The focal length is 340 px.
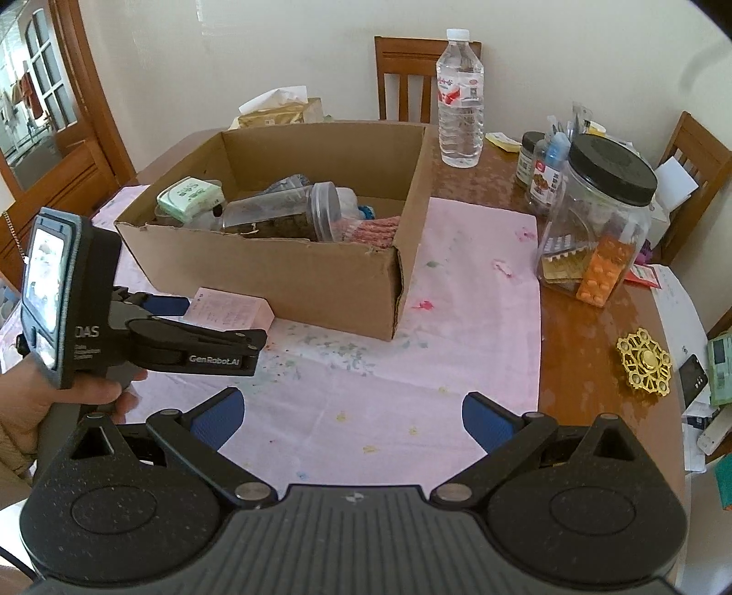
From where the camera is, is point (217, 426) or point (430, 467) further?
point (430, 467)

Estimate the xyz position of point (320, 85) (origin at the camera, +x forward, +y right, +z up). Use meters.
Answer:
(1.191, -0.139, 0.958)

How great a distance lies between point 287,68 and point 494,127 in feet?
2.915

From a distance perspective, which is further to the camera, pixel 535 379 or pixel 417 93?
pixel 417 93

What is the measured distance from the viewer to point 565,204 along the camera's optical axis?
0.256 metres

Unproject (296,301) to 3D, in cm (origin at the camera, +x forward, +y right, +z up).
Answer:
(28.2, -4.8, 1.1)

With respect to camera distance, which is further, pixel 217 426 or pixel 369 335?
pixel 369 335

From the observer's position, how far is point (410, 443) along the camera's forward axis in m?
0.234

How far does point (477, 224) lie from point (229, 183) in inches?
13.77

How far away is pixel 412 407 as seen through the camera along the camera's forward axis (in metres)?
0.251

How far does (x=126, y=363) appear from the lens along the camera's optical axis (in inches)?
7.21

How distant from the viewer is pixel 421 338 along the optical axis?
0.948ft

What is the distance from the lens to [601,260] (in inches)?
10.33

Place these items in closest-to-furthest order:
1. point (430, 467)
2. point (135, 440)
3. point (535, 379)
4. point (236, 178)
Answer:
point (135, 440), point (430, 467), point (535, 379), point (236, 178)

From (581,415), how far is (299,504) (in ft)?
0.884

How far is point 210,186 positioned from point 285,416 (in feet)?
0.750

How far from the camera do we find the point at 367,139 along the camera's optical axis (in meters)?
0.363

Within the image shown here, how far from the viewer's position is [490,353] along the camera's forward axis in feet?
0.895

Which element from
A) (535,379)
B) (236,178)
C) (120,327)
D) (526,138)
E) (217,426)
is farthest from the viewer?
(236,178)

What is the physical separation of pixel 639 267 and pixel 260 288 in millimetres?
445

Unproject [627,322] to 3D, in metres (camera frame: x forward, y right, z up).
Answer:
(0.276, 0.290, -0.009)

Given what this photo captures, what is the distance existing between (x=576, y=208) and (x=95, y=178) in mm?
930

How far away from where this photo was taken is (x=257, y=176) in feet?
1.473
